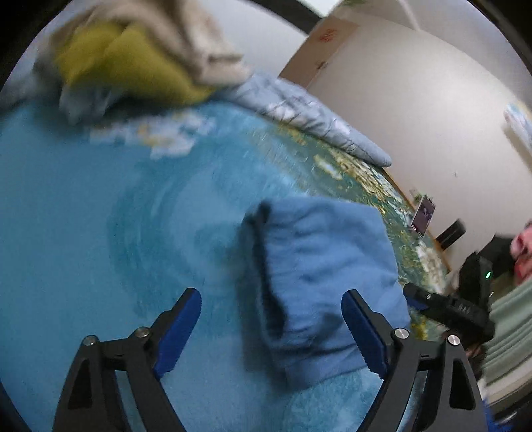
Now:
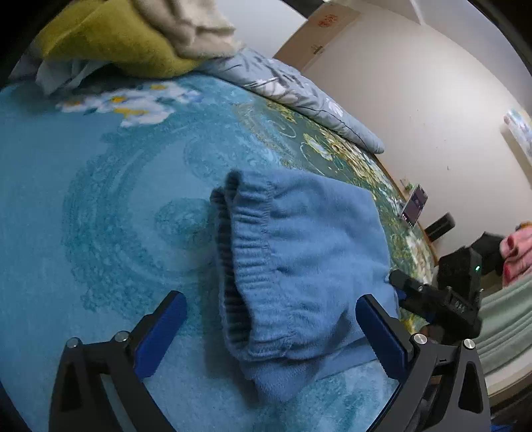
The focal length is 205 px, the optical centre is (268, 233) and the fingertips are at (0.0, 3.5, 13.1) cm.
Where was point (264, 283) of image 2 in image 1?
[291, 289]
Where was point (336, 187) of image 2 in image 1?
[347, 207]
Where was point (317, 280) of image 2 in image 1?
[334, 285]
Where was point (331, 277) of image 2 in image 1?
[346, 283]
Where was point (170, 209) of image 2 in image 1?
[206, 230]
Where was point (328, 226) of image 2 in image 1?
[341, 241]
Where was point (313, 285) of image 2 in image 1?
[331, 289]
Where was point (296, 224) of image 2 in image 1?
[315, 241]
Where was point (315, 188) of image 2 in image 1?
[329, 210]
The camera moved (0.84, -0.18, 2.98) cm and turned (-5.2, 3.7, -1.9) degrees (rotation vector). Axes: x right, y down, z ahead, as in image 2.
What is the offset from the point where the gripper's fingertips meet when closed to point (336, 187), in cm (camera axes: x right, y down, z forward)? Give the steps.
In image 1: (347, 207)
Lens distortion: small
Corrected for the turn = (347, 207) rotated by (5.2, -3.7, 1.9) degrees = (334, 191)
Shift in y = 191 - 187 = 4 px, too small to triangulate
Depth by eye: about 16.4 cm
Right of the camera: about 5.7 cm
Down from the camera: about -3.9 cm
Offset = (right, down, depth) - fingertips = (5.7, -3.9, 16.4) - (0.0, 3.5, 13.1) = (5.7, -7.4, 3.3) cm
Between the fingers? no
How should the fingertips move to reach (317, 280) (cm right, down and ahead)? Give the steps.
In image 1: (334, 285)
Lens distortion: too large to triangulate
Depth by eye: about 12.4 cm
Right of the camera: about 3.1 cm
Down from the camera: about 3.0 cm
Offset = (right, down, depth) - fingertips = (3.1, 3.0, 12.4) - (0.0, 3.5, 13.1) = (3.1, -0.5, -0.7) cm
Between the fingers? maybe
